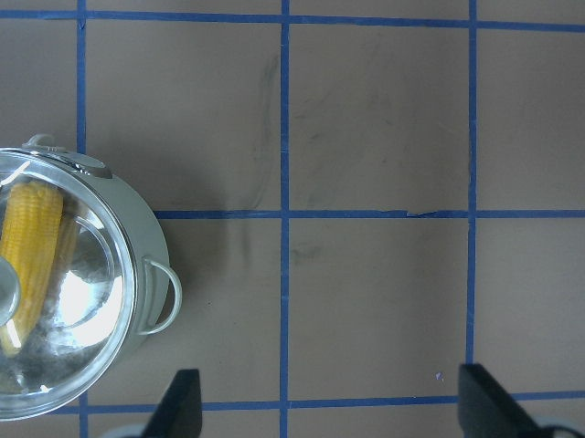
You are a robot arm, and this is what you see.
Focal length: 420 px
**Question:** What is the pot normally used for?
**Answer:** cooking food

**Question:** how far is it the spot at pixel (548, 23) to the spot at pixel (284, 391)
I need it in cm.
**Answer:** 57.6 cm

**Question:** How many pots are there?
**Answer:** There is one pot.

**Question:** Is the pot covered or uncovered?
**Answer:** covered

